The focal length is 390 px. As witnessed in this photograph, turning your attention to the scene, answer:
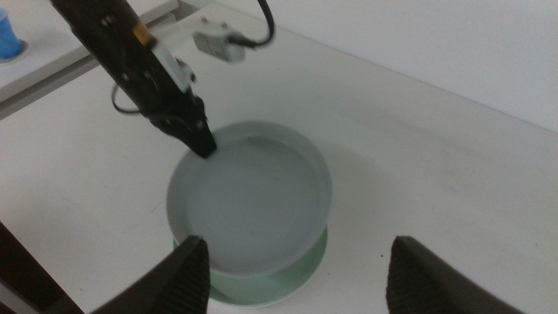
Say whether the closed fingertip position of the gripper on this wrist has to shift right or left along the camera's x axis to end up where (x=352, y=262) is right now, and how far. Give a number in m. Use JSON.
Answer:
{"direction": "right", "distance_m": 0.080}

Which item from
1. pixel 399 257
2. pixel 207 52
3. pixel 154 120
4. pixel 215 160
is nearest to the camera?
pixel 399 257

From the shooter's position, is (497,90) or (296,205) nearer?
(296,205)

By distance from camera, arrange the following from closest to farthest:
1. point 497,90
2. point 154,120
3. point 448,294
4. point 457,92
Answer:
1. point 448,294
2. point 154,120
3. point 497,90
4. point 457,92

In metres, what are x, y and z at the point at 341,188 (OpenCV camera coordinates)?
(0.084, 0.044, 0.536)

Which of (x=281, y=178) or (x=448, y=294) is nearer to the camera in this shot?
(x=448, y=294)

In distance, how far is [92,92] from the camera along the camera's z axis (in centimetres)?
71.1

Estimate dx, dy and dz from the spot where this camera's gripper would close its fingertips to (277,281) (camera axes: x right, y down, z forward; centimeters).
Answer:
(-0.8, 11.0, 33.1)

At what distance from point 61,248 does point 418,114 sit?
0.54 m

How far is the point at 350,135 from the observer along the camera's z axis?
0.60 metres

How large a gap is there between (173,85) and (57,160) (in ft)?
1.05

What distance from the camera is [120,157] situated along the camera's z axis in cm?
60.4

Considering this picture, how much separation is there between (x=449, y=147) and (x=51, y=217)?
0.56m

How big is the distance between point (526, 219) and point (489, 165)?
0.292 feet

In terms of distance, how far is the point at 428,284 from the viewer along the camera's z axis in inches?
3.56

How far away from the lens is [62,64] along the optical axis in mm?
779

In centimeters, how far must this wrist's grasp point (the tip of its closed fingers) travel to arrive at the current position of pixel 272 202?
32.9

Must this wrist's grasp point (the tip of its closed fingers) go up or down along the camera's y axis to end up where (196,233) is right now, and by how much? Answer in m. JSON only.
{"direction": "down", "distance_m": 0.052}

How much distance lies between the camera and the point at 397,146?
57.8 cm

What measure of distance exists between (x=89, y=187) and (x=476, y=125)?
1.896 ft

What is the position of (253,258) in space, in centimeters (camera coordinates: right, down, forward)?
(-2.7, 10.6, 41.0)

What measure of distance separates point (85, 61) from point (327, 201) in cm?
64.3

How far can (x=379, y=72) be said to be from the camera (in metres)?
0.69

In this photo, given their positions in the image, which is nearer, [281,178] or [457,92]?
[281,178]

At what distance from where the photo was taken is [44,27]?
2.772 feet

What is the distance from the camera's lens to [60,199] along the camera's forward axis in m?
0.56

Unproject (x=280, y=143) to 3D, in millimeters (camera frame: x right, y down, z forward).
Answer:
(1, -16, 482)
